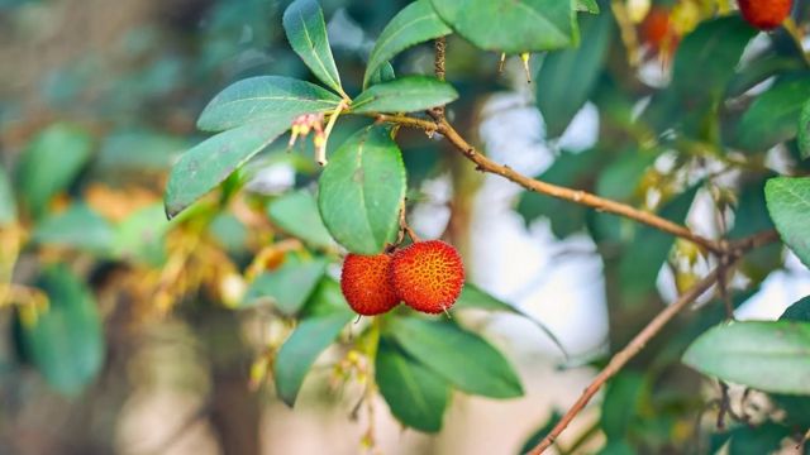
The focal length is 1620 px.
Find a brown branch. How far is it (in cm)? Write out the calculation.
Location: (548, 186)
Opposite edges: (379, 115), (723, 252)
Apparent size = sqrt((723 - 379)^2 + (252 - 115)^2) = 370 px
Physical size: about 12.5 cm
Distance from the camera = focal length * physical size / apparent size = 1620 * 12.5 / 370 = 54.7 cm
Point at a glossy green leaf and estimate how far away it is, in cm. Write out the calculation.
Location: (265, 103)
Opposite edges: (200, 114), (338, 96)
Apparent size = sqrt((338 - 200)^2 + (114 - 96)^2) = 139 px
Physical size: about 4.3 cm
Distance from the camera = focal length * physical size / apparent size = 1620 * 4.3 / 139 = 50.1 cm
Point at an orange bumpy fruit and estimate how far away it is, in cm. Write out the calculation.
Location: (428, 276)
Opposite edges: (396, 252), (457, 297)
Apparent size = sqrt((457 - 396)^2 + (297 - 252)^2) = 76 px
Physical size: about 2.4 cm
Distance from the camera = focal length * physical size / apparent size = 1620 * 2.4 / 76 = 51.2 cm
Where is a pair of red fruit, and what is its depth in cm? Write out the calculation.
Location: (404, 278)
Opposite edges: (341, 286), (463, 272)
Apparent size = sqrt((463 - 341)^2 + (286 - 272)^2) = 123 px
Physical size: about 3.9 cm
Distance from the camera = focal length * physical size / apparent size = 1620 * 3.9 / 123 = 51.4 cm
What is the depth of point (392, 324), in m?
0.668
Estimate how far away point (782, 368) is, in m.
0.443
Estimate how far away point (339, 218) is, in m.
0.476
